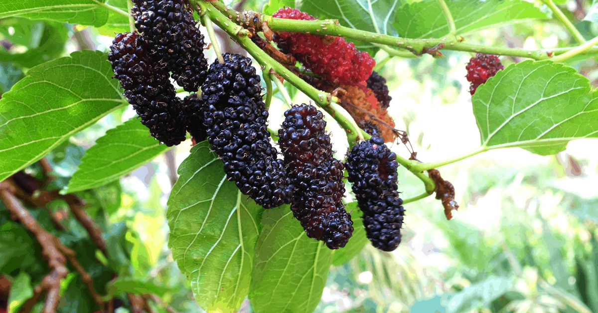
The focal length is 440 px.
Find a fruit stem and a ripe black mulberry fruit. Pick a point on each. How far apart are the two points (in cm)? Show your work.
Fruit stem: at (212, 37), depth ≈ 7.5 cm
Ripe black mulberry fruit: at (244, 131), depth ≈ 7.4 cm
Offset in the image plane ≈ 1.7 cm
Depth offset = 7.5 - 7.4 = 0.1 cm
Distance = sqrt(offset in the image plane^2 + depth offset^2) = sqrt(1.7^2 + 0.1^2) = 1.7 cm
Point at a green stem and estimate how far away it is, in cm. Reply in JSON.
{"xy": [443, 161], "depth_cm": 9.5}
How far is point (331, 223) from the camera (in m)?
0.077
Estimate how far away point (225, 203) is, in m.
0.092
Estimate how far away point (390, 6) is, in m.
0.121
